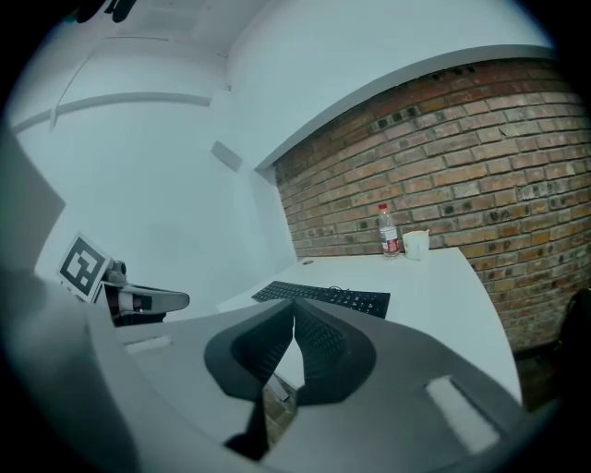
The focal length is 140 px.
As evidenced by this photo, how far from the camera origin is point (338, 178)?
0.658 metres

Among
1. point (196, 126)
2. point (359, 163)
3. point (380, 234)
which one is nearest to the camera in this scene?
point (380, 234)

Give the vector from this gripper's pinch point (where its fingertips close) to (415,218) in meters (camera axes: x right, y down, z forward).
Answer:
(0.489, -0.109, 0.355)

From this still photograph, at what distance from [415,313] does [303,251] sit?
740mm

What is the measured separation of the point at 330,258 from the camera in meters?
0.762

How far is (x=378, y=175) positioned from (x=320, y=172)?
0.972 feet

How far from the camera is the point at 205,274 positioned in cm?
72.7

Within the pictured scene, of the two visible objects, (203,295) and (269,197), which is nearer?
(203,295)

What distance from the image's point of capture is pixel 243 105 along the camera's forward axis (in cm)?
79.3

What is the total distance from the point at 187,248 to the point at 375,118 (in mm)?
1149

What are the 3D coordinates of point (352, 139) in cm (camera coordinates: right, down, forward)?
(26.8, -43.2, 56.1)

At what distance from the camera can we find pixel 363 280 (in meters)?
0.430

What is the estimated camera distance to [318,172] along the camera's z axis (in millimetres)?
727

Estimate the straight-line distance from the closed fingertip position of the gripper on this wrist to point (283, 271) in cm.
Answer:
68.4

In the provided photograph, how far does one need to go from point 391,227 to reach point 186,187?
42.54 inches

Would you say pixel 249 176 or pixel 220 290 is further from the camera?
pixel 249 176

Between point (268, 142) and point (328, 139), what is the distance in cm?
33.5

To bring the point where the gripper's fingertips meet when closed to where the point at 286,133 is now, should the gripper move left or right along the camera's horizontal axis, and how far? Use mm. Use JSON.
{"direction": "left", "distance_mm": 34}

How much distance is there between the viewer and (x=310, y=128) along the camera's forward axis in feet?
1.955

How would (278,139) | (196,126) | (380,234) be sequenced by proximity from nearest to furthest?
(380,234) < (278,139) < (196,126)

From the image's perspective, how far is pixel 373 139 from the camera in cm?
50.0

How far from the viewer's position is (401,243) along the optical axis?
1.696 feet

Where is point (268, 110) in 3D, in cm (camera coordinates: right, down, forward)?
(-15.3, -70.3, 65.3)

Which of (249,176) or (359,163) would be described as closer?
(359,163)

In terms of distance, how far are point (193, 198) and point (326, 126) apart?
0.861 meters

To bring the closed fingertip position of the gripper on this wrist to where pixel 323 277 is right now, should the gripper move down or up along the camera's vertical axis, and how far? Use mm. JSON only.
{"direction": "down", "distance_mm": 131}

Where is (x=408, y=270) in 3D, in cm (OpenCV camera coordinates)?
(37.0, 12.3, 37.6)
